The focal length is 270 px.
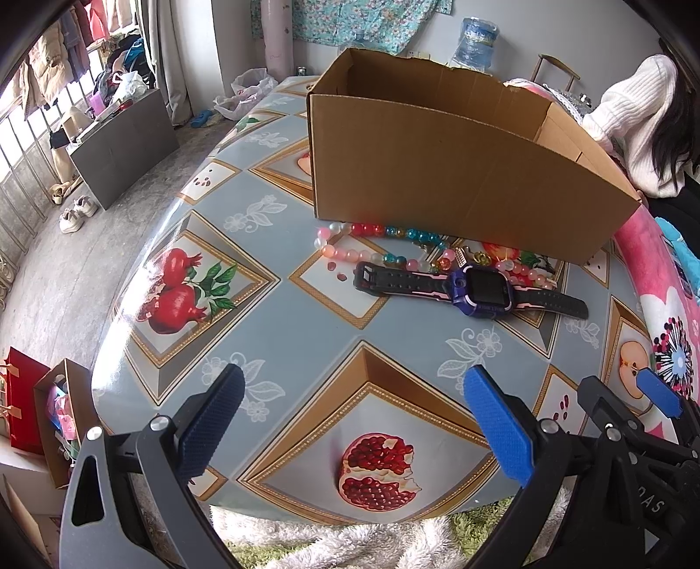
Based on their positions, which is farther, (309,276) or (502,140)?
(309,276)

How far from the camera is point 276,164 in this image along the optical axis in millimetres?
275

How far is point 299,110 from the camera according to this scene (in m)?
0.35

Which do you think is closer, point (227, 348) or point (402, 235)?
point (227, 348)

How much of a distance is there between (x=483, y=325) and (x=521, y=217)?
101 mm

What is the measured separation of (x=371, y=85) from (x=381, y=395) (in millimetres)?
395

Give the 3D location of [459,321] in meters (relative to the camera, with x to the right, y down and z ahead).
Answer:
(0.083, 0.020, 0.193)

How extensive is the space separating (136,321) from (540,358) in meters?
0.34

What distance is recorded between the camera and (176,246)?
21.5cm

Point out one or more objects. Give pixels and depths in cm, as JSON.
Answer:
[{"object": "table", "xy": [306, 350], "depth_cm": 17.8}, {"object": "watch", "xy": [473, 289], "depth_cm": 19.0}, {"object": "cardboard box", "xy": [438, 145], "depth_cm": 15.0}]

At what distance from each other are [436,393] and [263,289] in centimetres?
14.7

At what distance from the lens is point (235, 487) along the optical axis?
0.423 ft

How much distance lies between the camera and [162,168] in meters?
1.06

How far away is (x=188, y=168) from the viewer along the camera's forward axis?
1.05 m

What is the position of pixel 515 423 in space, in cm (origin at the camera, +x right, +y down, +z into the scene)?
(5.2, 4.1, 6.6)

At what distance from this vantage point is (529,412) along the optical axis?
70mm

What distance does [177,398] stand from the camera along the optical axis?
15.3 cm

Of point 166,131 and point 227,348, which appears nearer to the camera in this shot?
point 227,348
